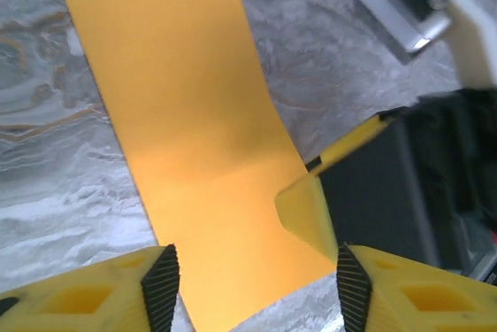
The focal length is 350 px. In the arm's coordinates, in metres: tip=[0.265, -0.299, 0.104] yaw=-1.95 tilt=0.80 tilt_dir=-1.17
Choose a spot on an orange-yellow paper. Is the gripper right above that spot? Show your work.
Orange-yellow paper: at (210, 151)
Going straight down, the gripper lands at: (144, 220)
Gap right in the picture ≈ 0.035 m
Gap up in the picture ≈ 0.034 m
Picture right, in the arm's axes = (cos(yaw), sin(yaw)) = (cos(-1.95), sin(-1.95)) = (-0.370, -0.929)
Picture up, in the arm's axes = (-sin(yaw), cos(yaw)) = (0.929, -0.370)
Move = gap right × picture right + gap up × picture up = 0.035 × (-0.370, -0.929) + 0.034 × (0.929, -0.370) = (0.019, -0.045) m
Goal = tip + move = (0.265, -0.299) + (0.019, -0.045) = (0.284, -0.344) m
Distance to move = √(0.019² + (-0.045)²) = 0.049 m
Lined up (within 0.02 m)? 0.049 ≥ 0.02, so no
